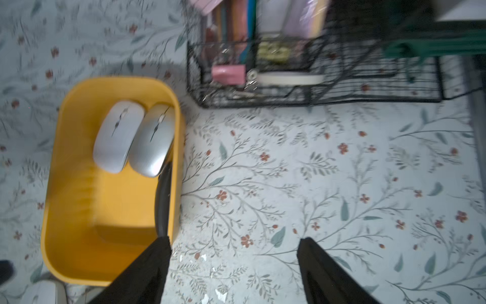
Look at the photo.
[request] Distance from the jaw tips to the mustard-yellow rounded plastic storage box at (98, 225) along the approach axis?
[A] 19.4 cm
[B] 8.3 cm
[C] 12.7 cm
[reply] C
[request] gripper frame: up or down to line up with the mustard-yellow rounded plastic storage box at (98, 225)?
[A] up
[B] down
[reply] B
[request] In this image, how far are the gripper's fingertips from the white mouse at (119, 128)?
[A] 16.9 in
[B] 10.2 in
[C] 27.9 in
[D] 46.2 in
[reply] B
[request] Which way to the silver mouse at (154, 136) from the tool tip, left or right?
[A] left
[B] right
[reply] A
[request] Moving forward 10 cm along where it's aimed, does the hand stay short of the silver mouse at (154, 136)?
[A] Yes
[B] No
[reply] A
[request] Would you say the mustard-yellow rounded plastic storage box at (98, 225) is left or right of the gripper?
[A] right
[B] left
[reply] B
